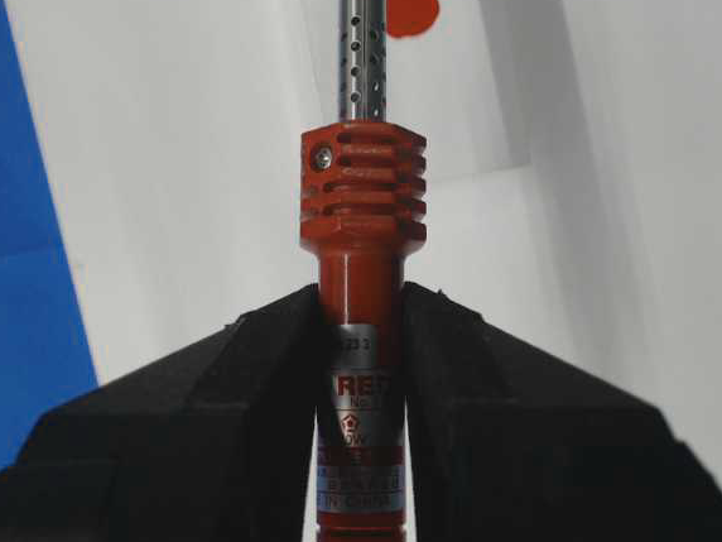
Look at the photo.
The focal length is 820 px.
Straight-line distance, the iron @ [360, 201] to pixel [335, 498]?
Approximately 52 mm.
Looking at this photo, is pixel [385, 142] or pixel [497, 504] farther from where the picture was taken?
Pixel [385, 142] is farther.
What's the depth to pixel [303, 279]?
About 248 mm from the camera.
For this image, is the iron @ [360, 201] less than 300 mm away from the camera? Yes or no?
Yes.
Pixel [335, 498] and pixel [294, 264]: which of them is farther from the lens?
pixel [294, 264]
